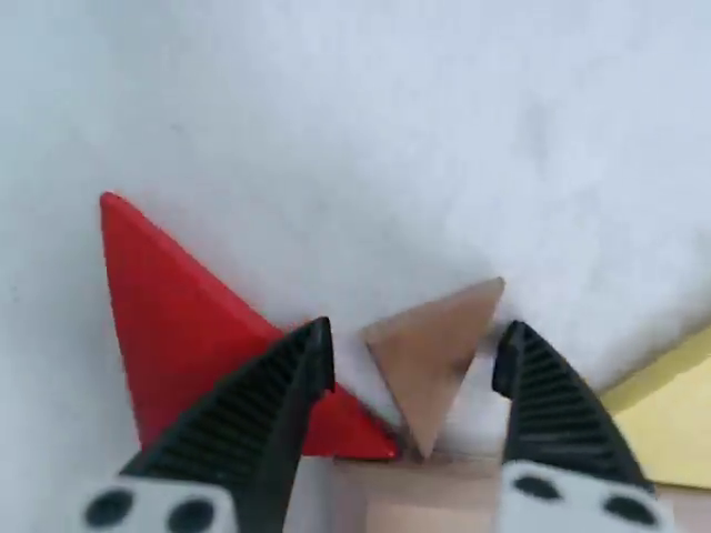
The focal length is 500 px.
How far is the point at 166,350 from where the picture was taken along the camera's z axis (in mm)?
130

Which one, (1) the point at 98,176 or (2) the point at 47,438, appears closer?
(1) the point at 98,176

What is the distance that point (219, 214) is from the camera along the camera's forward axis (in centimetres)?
12.7

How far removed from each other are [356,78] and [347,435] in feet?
0.290

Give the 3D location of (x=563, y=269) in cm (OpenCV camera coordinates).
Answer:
(4.6, 0.1, 11.8)

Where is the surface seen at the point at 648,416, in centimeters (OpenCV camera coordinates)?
(6.6, 3.5, 11.8)

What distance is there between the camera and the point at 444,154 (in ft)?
0.383

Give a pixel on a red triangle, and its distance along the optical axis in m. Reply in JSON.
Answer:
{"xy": [178, 322], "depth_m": 0.128}

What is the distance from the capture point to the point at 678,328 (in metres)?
0.117

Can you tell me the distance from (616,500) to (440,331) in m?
0.054

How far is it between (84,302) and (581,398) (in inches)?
4.93

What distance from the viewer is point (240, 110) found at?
0.394 ft

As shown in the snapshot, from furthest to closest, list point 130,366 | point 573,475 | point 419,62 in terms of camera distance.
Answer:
point 130,366, point 419,62, point 573,475

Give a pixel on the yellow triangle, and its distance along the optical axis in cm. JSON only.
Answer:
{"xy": [667, 400], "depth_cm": 11.6}

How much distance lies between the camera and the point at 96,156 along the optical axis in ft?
0.417

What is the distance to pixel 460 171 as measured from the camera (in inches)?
4.61

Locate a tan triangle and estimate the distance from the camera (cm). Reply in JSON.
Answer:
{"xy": [434, 345], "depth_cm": 12.3}

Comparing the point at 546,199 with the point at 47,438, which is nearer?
the point at 546,199

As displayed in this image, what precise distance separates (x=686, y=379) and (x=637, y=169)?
0.160 feet

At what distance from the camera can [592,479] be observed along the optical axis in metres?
0.079
